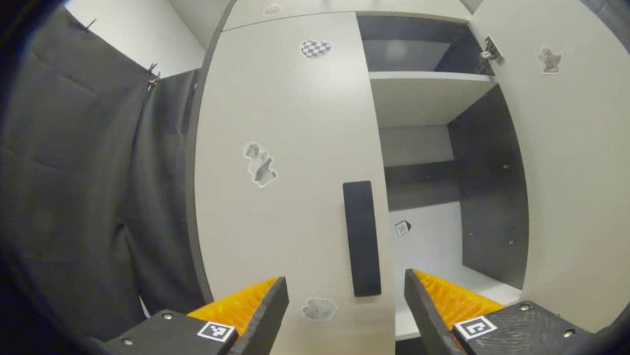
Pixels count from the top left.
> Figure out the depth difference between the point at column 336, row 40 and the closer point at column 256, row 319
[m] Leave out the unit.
0.221
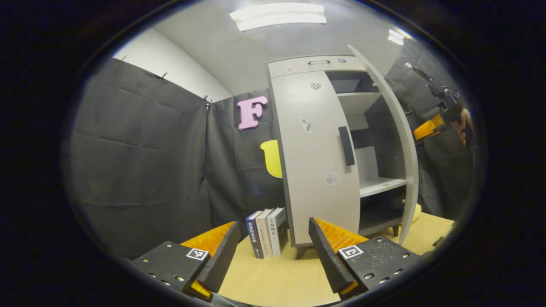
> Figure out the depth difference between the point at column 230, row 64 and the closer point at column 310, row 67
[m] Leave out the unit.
1.217
